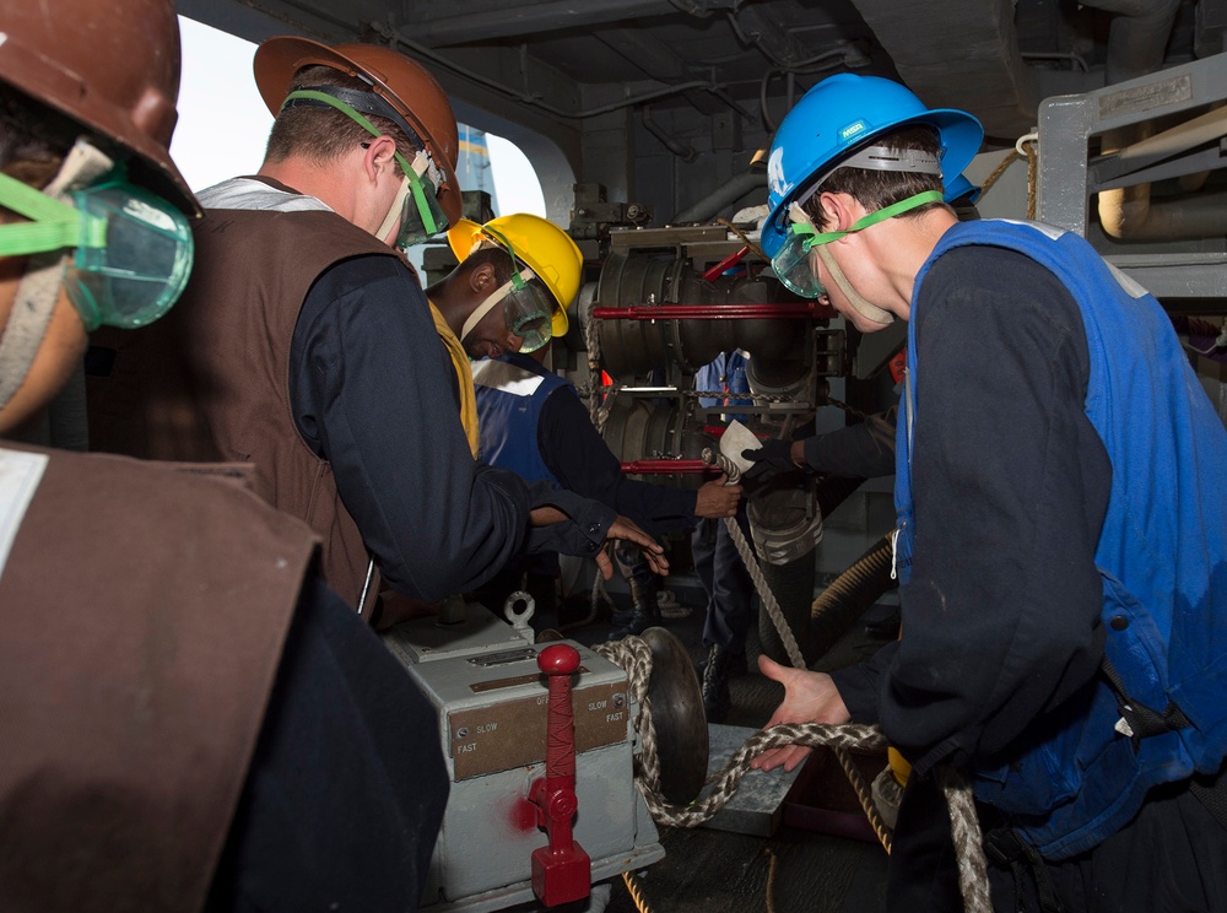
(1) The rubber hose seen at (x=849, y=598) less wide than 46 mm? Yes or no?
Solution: no
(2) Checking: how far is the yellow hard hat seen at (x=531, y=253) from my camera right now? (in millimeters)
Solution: approximately 2721 mm
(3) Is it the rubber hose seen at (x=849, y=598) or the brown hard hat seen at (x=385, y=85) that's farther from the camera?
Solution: the rubber hose
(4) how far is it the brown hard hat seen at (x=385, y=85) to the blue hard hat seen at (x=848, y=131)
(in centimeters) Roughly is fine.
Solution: approximately 61 cm
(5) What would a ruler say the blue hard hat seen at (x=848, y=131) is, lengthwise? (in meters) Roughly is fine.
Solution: approximately 0.26 m
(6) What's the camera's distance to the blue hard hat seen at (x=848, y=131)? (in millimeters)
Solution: approximately 1587 mm
